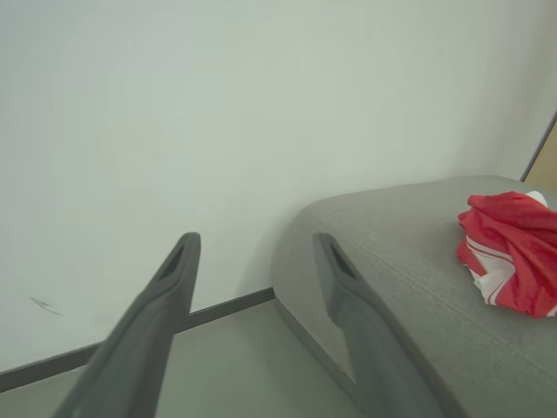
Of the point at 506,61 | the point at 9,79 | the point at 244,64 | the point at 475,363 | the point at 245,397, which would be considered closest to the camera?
the point at 9,79

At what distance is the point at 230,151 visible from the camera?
20.57 inches

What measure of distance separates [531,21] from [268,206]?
106.9cm

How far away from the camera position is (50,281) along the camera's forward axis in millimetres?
436

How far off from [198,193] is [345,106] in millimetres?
368

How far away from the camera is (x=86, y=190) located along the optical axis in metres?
0.409

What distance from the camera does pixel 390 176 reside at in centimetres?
86.9

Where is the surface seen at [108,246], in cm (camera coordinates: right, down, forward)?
(-29.7, 6.5, 47.0)

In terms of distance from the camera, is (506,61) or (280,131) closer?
(280,131)

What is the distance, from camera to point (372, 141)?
742 millimetres

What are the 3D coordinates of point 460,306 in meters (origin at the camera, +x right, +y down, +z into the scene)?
(0.251, 0.135, 0.384)

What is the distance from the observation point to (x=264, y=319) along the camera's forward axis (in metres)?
0.773

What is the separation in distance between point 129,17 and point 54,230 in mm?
323

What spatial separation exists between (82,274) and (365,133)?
26.72 inches

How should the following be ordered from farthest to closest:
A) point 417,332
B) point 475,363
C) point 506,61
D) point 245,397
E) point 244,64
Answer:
point 506,61, point 245,397, point 244,64, point 417,332, point 475,363

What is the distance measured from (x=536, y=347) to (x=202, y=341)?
0.621m

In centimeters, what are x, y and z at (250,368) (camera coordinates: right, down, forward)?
(-6.3, 36.9, 62.6)

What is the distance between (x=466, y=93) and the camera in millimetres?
880

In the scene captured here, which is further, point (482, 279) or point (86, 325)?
point (86, 325)

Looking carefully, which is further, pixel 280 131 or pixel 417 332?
pixel 280 131

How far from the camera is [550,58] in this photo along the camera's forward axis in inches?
45.01

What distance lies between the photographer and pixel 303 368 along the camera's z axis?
65.4 cm

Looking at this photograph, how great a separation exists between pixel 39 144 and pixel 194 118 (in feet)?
0.717
